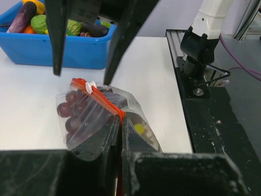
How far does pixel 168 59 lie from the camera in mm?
636

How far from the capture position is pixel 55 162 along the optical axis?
0.104ft

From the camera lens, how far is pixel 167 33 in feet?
2.533

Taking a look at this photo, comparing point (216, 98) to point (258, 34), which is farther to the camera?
point (258, 34)

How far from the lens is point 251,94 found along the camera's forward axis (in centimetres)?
51.9

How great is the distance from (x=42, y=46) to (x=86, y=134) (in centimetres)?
42.8

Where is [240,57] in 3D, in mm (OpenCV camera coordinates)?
(401, -149, 652)

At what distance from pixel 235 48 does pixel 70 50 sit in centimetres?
61.7

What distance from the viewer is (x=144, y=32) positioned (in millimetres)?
789

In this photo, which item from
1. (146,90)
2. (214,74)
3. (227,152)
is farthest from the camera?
(214,74)

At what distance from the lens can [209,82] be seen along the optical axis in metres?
0.542

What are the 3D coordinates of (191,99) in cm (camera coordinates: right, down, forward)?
(17.1, 0.5, 50.0)

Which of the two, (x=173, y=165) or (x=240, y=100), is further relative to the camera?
(x=240, y=100)

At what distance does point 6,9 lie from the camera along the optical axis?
723mm

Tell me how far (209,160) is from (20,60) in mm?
678

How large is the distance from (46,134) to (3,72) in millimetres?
311

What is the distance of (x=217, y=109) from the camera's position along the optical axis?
0.477m
